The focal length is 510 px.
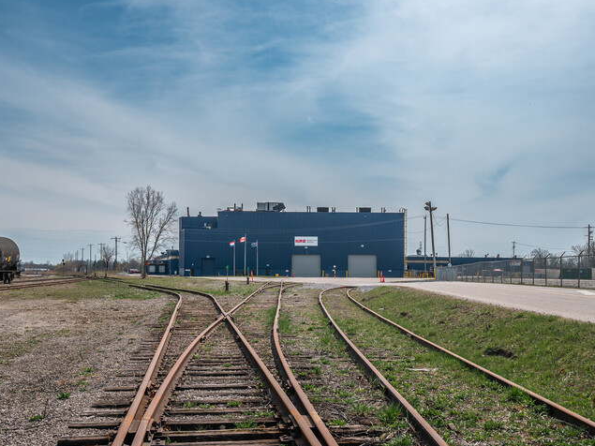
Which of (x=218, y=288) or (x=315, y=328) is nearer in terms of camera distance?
(x=315, y=328)

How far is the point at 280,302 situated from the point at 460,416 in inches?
635

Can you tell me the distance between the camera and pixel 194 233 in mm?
77685

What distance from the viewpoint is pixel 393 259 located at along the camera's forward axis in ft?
255

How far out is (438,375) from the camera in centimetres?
812

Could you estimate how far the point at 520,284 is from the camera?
110 feet

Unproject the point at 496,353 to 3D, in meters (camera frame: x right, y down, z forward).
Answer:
(4.09, 2.70, 10.33)

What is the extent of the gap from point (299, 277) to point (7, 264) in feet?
121

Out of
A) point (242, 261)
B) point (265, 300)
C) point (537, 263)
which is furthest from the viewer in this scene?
point (242, 261)

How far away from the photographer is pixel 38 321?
1478 cm

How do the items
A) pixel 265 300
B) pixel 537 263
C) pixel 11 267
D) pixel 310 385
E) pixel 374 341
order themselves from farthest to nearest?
pixel 11 267
pixel 537 263
pixel 265 300
pixel 374 341
pixel 310 385

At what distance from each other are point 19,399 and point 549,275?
101 ft

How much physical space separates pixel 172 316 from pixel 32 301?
9.90 metres

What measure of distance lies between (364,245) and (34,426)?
7328cm

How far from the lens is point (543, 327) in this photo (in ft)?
35.8

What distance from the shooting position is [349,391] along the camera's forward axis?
6855 millimetres

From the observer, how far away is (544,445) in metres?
5.02

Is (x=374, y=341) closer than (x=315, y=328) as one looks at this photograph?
Yes

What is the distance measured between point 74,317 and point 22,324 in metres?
2.28

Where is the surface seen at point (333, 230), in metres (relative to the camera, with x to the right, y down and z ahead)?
(5.45, 1.28, 77.51)

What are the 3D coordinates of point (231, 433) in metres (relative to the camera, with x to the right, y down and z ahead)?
(-0.64, 2.05, 4.89)

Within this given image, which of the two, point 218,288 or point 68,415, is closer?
point 68,415

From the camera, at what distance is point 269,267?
248ft
